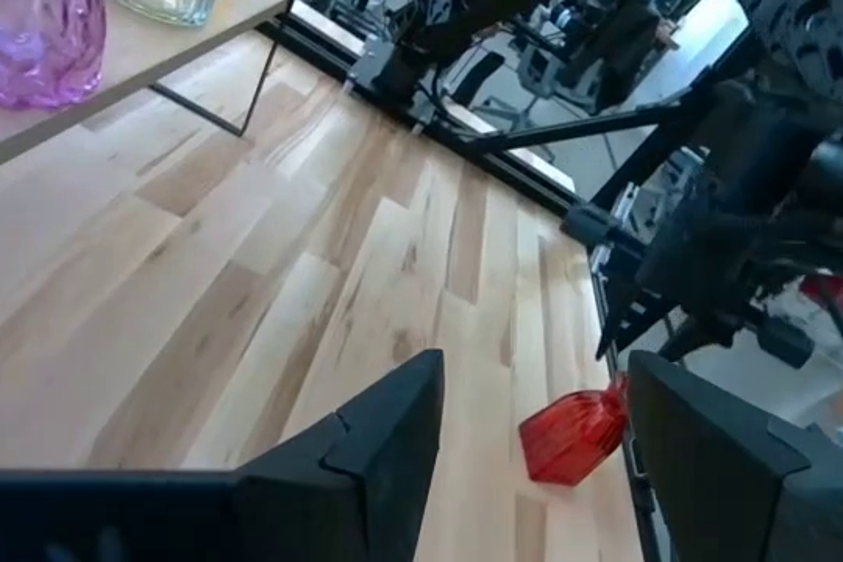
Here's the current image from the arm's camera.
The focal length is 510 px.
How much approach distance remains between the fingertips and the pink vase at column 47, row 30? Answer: 11.2 cm
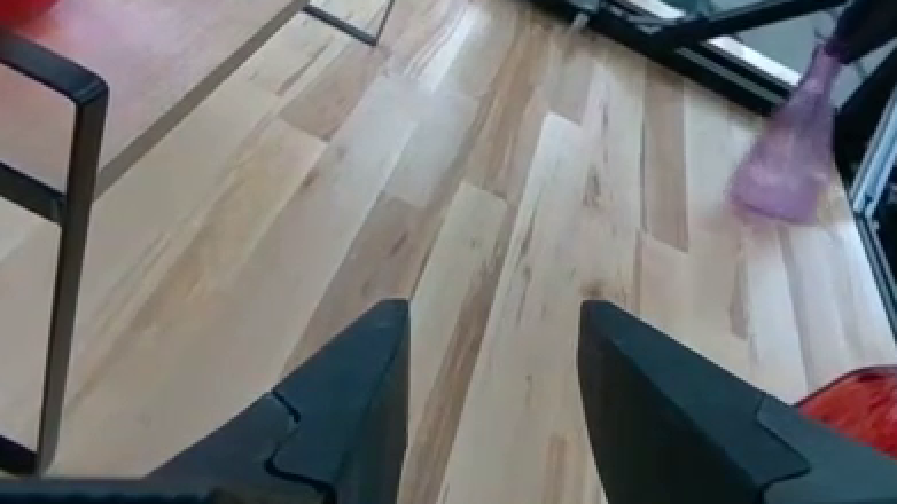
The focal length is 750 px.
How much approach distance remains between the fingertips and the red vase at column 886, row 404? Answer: 23.9 cm
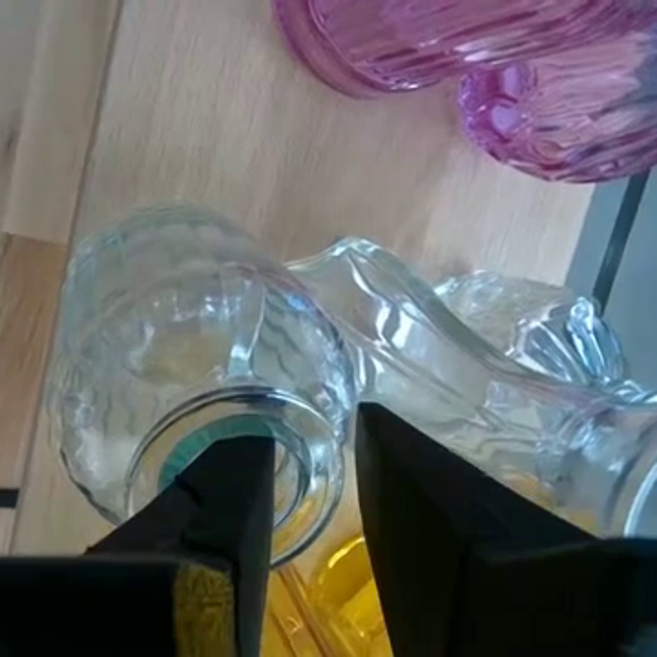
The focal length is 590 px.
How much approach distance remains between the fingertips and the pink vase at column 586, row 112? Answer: 7.7 cm
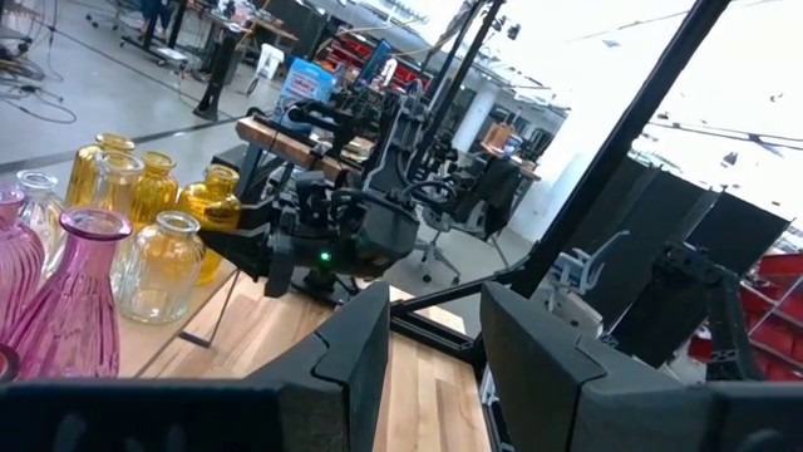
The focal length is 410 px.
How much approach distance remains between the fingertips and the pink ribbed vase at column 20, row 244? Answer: 13.7 cm
